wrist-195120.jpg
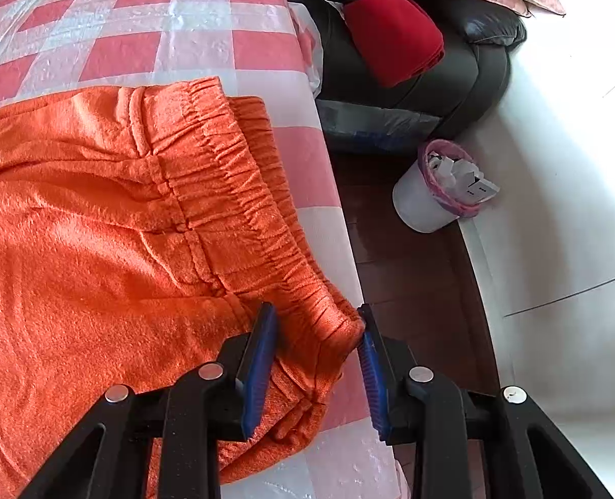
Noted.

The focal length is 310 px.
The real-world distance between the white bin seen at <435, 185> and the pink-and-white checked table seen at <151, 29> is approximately 745 millimeters.
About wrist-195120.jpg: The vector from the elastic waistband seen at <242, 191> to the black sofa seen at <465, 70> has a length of 776 millimeters.
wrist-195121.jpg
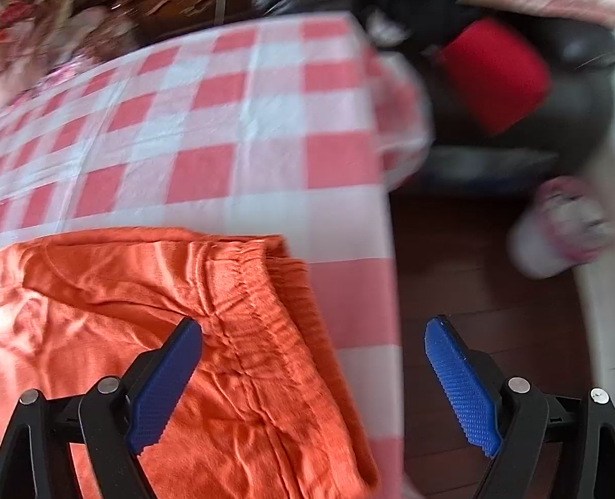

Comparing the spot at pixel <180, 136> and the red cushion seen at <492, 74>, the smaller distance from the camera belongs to the spot at pixel <180, 136>.
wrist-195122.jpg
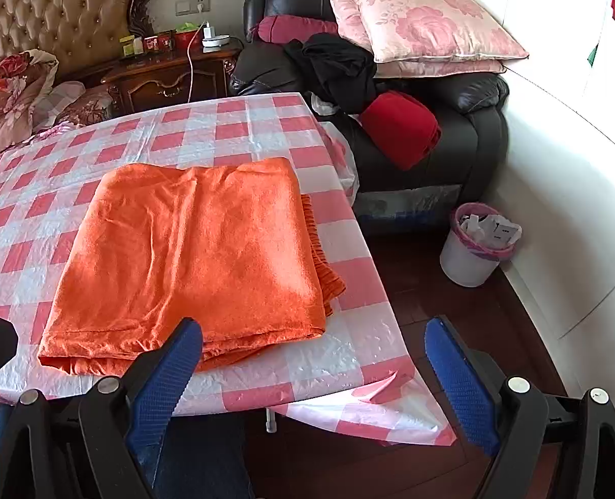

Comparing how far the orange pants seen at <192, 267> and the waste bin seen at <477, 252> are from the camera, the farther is the waste bin.
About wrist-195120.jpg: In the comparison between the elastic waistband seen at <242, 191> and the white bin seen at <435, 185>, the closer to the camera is the elastic waistband.
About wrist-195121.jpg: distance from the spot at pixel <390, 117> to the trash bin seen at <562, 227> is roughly 522 millimeters
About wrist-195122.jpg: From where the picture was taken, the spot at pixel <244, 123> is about 520 millimeters away.
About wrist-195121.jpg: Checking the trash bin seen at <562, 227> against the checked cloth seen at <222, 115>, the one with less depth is the checked cloth.
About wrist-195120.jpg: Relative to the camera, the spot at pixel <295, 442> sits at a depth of 106 millimeters.
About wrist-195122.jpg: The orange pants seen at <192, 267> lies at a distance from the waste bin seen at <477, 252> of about 868 millimeters.
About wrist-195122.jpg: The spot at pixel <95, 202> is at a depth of 312 millimeters.
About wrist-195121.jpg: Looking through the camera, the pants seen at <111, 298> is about 172 millimeters away.
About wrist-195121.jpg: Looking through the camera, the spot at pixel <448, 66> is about 450 millimeters away.
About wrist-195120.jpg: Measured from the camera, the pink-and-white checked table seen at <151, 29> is 183 millimeters away.
